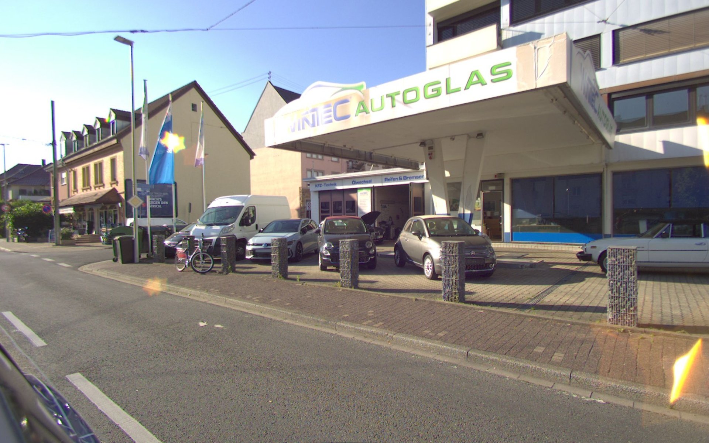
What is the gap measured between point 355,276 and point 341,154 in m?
6.87

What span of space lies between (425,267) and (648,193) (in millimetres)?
10284

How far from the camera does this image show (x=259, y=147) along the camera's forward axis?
150 ft

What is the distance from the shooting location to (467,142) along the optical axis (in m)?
13.1

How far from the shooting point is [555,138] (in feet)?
41.6

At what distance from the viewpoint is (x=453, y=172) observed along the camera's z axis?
682 inches

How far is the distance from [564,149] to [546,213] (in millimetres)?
2667

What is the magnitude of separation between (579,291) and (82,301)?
384 inches

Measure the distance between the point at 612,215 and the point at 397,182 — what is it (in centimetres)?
1003

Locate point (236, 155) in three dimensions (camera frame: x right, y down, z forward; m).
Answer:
(-10.67, -5.98, 34.79)

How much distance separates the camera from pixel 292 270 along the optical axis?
10.8m

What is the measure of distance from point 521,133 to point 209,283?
1020cm

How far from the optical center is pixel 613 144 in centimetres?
1339

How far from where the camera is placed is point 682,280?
7.62 metres

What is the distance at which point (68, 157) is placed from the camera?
35368 mm

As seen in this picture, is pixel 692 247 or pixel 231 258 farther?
pixel 231 258

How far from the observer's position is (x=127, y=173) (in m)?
27.5

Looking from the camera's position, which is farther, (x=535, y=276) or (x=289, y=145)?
(x=289, y=145)

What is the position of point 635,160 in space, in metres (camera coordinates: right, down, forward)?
(10.27, -2.09, 13.21)

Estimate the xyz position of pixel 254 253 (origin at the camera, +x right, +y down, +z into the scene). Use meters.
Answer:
(-3.04, 1.03, 11.87)

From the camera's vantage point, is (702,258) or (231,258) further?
(231,258)

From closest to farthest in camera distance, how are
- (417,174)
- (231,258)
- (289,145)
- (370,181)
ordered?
(231,258)
(289,145)
(417,174)
(370,181)

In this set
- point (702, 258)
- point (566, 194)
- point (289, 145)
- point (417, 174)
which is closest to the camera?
point (702, 258)
